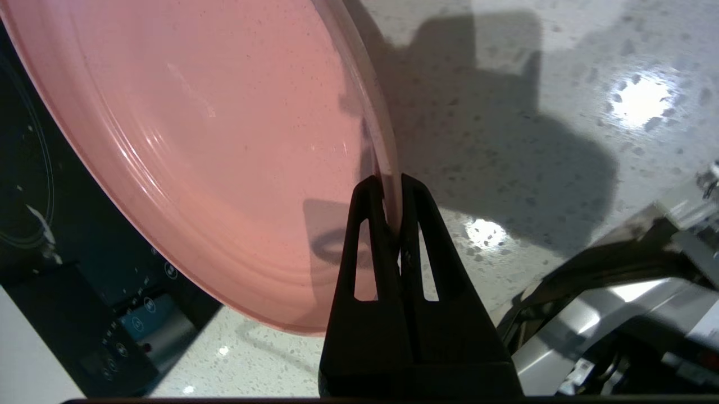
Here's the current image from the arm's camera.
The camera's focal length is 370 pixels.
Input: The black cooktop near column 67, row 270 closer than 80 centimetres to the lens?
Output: Yes.
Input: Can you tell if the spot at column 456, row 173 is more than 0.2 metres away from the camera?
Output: No.
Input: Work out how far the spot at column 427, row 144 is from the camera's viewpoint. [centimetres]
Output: 15.1 centimetres.
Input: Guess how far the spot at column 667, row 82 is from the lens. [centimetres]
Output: 11.2 centimetres.
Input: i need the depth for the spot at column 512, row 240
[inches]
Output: 5.8 inches.
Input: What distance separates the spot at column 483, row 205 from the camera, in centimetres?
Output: 14.7 centimetres.
